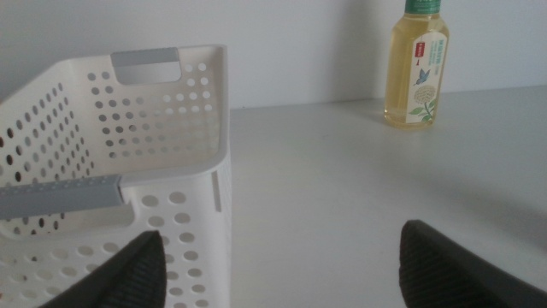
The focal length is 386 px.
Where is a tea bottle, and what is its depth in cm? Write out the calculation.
Position in the image: (417, 69)
Endpoints: (389, 60), (443, 66)
Apparent size = sqrt((443 - 389)^2 + (66 - 60)^2) = 54 px
Physical size: about 6.6 cm
Distance from the camera = focal length * physical size / apparent size = 386 * 6.6 / 54 = 47.2 cm
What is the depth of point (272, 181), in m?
0.444
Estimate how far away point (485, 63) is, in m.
0.595
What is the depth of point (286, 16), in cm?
55.2
